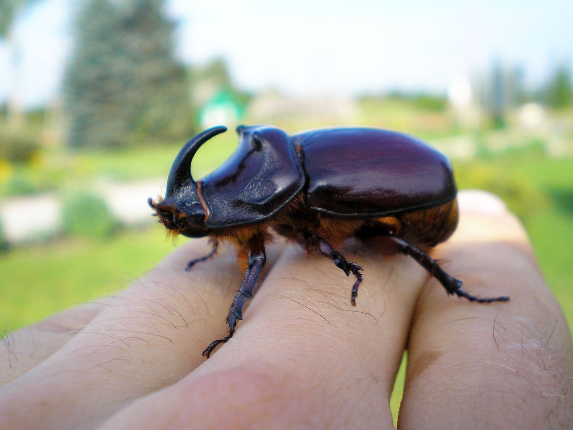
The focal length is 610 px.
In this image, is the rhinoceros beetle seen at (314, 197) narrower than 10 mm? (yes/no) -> no
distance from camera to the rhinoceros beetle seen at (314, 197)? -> approximately 7.7 cm
